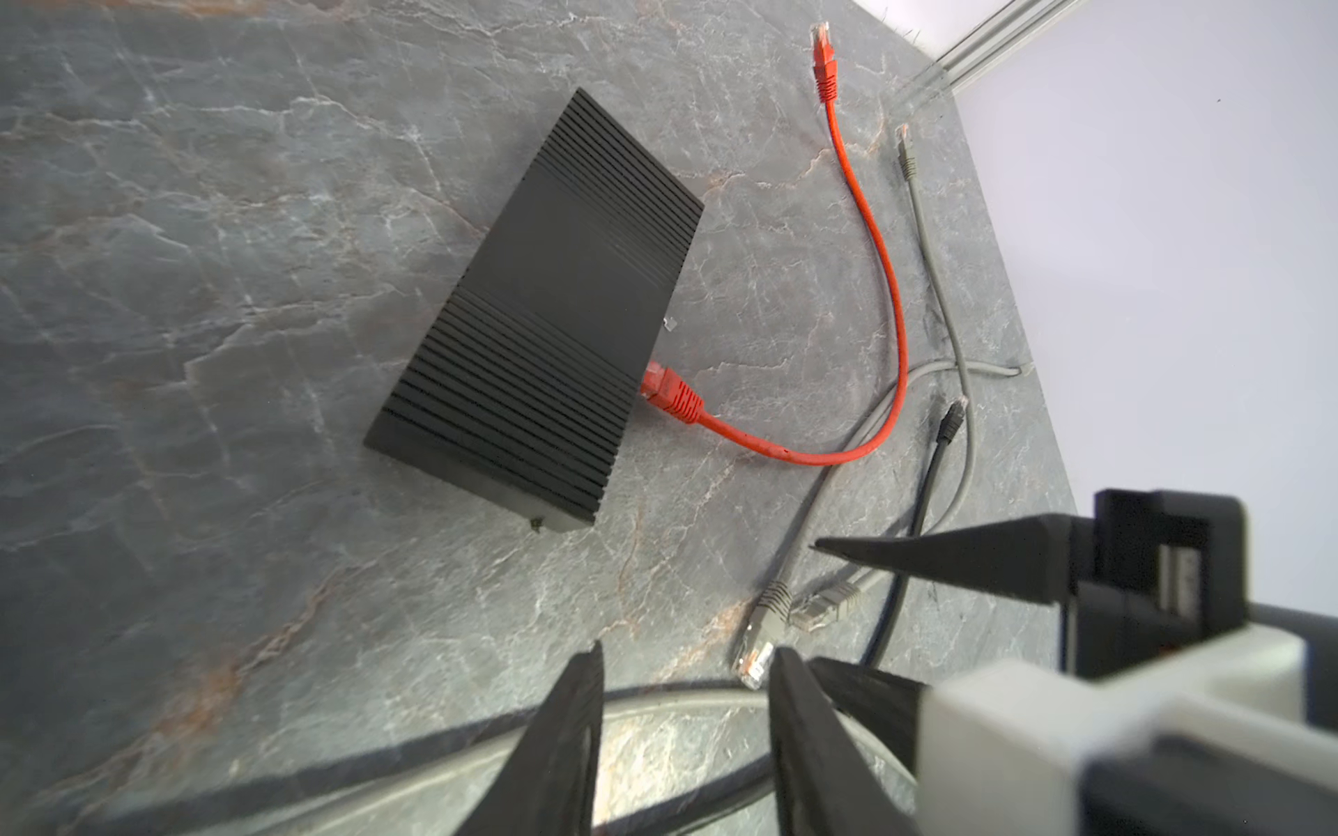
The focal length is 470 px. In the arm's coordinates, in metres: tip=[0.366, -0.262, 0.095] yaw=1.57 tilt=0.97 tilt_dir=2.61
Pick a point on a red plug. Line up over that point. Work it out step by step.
Red plug: at (824, 56)
Spot straight below the gripper: (529, 645)
Error right in the picture: about 0.149 m
Error up in the picture: about 0.317 m
Picture right, in the arm's axes = (cos(yaw), sin(yaw)) = (cos(1.57), sin(1.57)) = (0.001, 1.000)
Picture up, in the arm's axes = (-sin(yaw), cos(yaw)) = (-1.000, 0.001)
Move = error right * picture right + error up * picture up = 0.149 * (0.001, 1.000) + 0.317 * (-1.000, 0.001) = (-0.317, 0.149) m
Goal = tip + move = (0.366, -0.262) + (-0.317, 0.149) = (0.049, -0.113) m
Length of the move = sqrt((-0.317)^2 + 0.149^2) = 0.350 m
Lined up before the move (within 0.02 m)? 0.350 >= 0.02, so no
